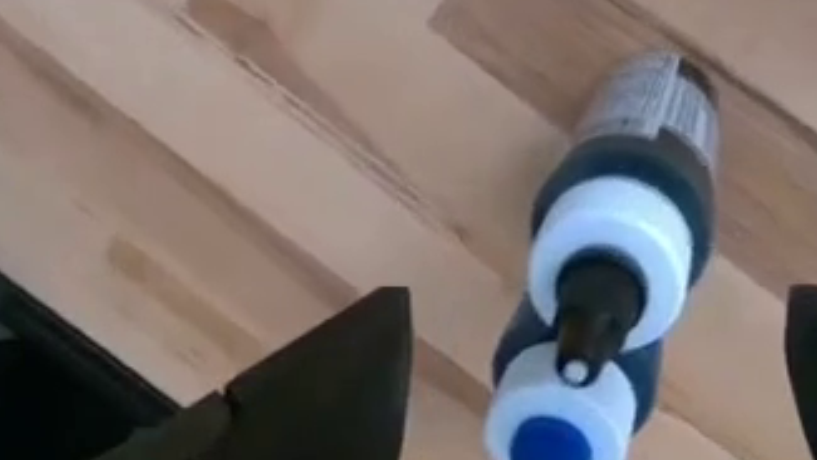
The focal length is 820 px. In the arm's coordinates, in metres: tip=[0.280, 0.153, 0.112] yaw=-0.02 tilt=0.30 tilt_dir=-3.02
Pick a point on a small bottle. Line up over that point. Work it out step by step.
Small bottle: at (622, 250)
Spot straight below the gripper: (637, 229)
Offset right in the picture ≈ -0.002 m
Offset up in the picture ≈ -0.003 m
Picture right, in the arm's axes = (cos(yaw), sin(yaw)) = (cos(-0.02), sin(-0.02)) = (1.000, -0.020)
Picture up, in the arm's axes = (-sin(yaw), cos(yaw)) = (0.020, 1.000)
Move = offset right × picture right + offset up × picture up = -0.002 × (1.000, -0.020) + (-0.003) × (0.020, 1.000) = (-0.002, -0.003) m
Goal = tip + move = (0.280, 0.153) + (-0.002, -0.003) = (0.278, 0.150) m
Distance to move = √((-0.002)² + (-0.003)²) = 0.004 m
Lined up already (within 0.02 m)? 0.004 < 0.02, so yes
